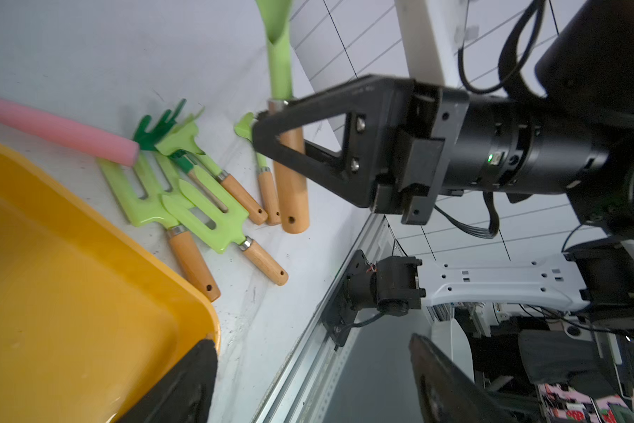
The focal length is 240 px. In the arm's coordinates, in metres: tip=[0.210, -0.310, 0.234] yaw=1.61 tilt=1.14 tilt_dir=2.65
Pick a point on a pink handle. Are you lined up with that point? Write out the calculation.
Pink handle: at (57, 129)
Where the gripper would land if it went straight down: (141, 335)
Offset right in the picture ≈ -0.107 m
Offset up in the picture ≈ 0.153 m
Picture right, in the arm's axes = (cos(yaw), sin(yaw)) = (cos(1.61), sin(1.61)) = (-0.039, 0.999)
Picture up, in the arm's axes = (-sin(yaw), cos(yaw)) = (-0.999, -0.039)
Move = offset right × picture right + offset up × picture up = -0.107 × (-0.039, 0.999) + 0.153 × (-0.999, -0.039) = (-0.149, -0.113) m
Goal = tip + move = (0.210, -0.310) + (-0.149, -0.113) = (0.061, -0.423) m
Distance to move = √((-0.149)² + (-0.113)²) = 0.187 m
Lined up (within 0.02 m)? 0.187 ≥ 0.02, so no
